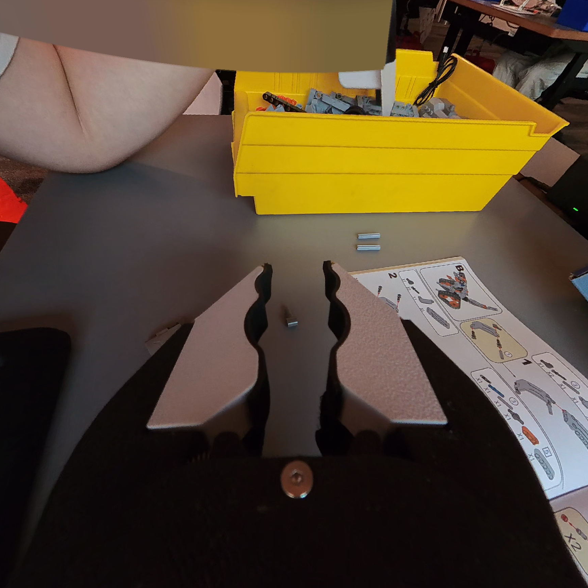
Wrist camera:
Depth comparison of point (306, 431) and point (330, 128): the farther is point (330, 128).
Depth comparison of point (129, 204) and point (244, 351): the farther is point (129, 204).
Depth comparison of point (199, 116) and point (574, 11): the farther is point (574, 11).
